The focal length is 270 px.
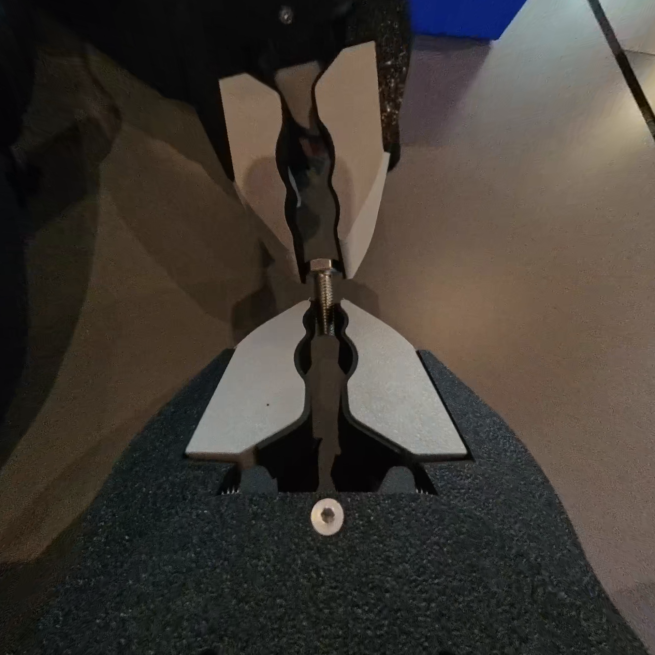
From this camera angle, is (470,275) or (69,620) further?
(470,275)

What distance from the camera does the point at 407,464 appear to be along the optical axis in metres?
0.061

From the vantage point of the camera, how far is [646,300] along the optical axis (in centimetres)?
24.7

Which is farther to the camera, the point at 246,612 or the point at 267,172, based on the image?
the point at 267,172

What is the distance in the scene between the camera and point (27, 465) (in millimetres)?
137

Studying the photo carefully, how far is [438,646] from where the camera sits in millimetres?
36

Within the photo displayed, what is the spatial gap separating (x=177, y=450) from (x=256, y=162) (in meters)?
0.119

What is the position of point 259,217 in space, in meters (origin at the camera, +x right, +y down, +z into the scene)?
(-0.032, -0.051, 0.128)

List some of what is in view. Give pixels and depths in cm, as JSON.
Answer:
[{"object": "steel bolt", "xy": [321, 294], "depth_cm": 13.2}]

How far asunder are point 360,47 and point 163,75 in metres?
0.164

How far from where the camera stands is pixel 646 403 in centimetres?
22.0

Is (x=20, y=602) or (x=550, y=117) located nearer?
(x=20, y=602)

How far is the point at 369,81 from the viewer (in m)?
0.111

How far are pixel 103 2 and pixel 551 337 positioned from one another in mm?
381

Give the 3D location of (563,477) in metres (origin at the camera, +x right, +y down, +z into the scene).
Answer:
(0.164, 0.104, 0.192)

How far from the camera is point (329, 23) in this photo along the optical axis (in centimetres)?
11.0

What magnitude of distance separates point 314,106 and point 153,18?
0.154 metres

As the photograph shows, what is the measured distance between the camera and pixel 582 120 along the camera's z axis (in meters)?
0.290
